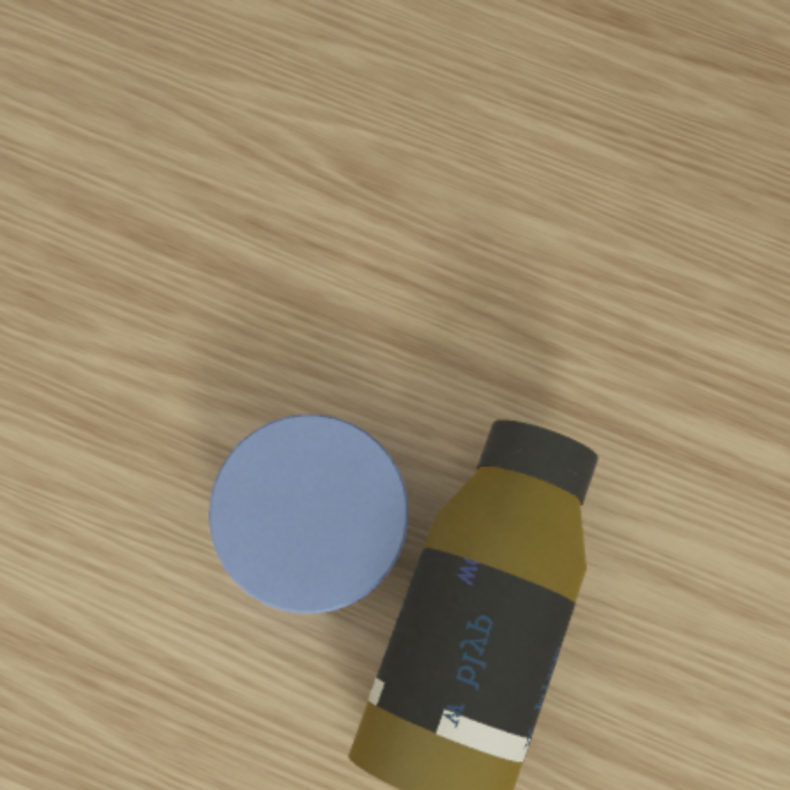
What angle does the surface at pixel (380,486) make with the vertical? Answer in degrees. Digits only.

90

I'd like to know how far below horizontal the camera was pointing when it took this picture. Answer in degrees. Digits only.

77

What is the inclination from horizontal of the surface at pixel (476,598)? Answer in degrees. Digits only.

16

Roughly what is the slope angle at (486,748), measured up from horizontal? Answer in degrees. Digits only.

24

